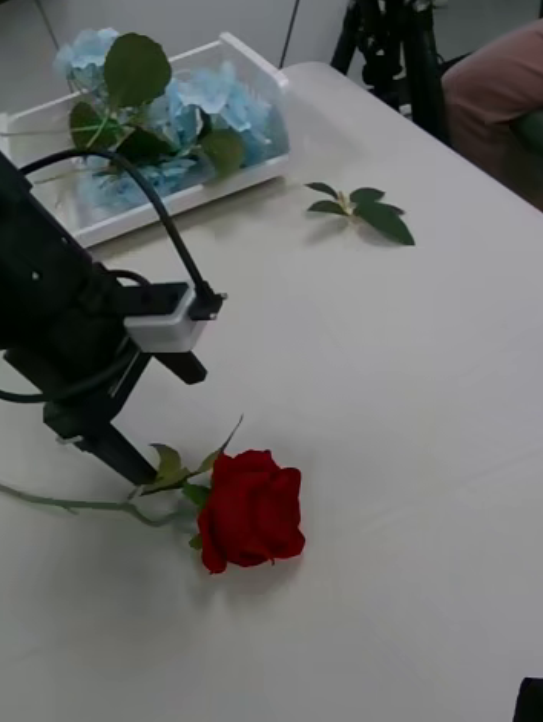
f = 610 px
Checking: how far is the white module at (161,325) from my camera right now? Approx. 355 millimeters.
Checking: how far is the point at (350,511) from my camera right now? Approx. 454 millimeters.
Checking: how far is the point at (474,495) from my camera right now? Approx. 447 millimeters.
